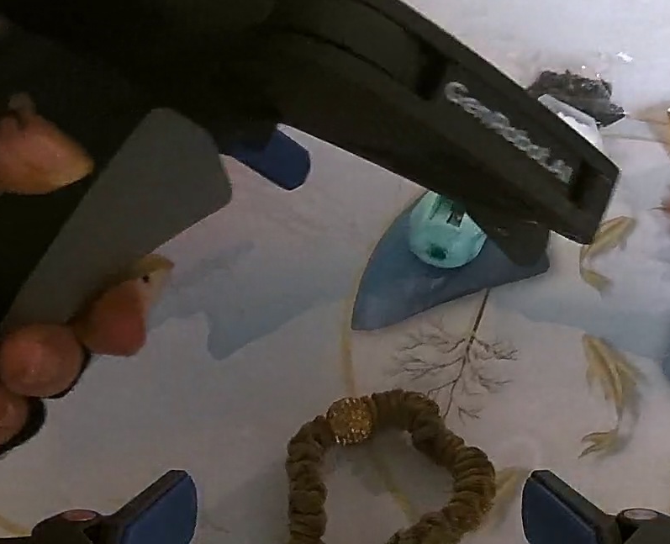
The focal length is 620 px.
### What's the depth to the spot at pixel (383, 340)? No need to be exact.
I'd estimate 23 cm.

### Who's closer to the camera, the spot at pixel (346, 225) or the spot at pixel (88, 289)?
Should be the spot at pixel (88, 289).

### Along the viewing direction, how far away is the spot at pixel (403, 223)? No need to be exact.
27 cm from the camera.

### How far does the spot at pixel (535, 147) lie from the point of view of this shot? No need to be exact.
Around 12 cm.

### How far is the spot at pixel (535, 147) to the spot at pixel (346, 225)? No need to be exact.
Around 16 cm.

